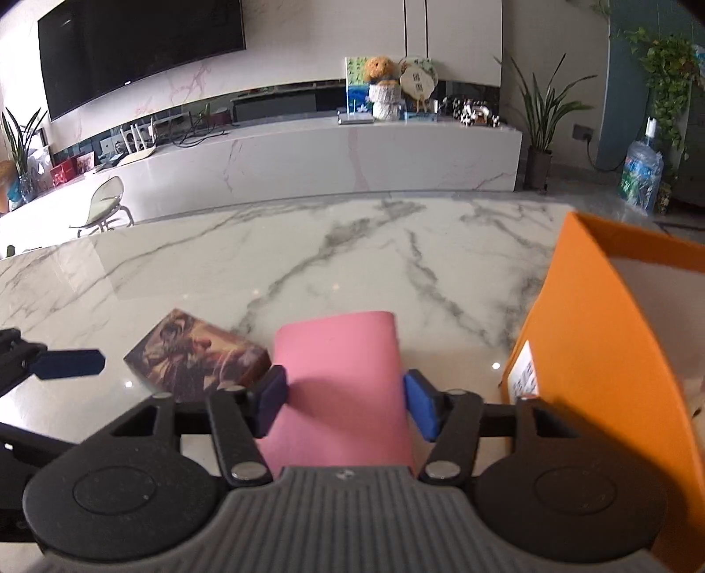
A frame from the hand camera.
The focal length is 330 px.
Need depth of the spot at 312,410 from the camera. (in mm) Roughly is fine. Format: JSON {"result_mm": 123}
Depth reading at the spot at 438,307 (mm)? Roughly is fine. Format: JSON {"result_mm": 236}
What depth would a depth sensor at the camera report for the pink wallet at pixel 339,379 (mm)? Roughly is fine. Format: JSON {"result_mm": 129}
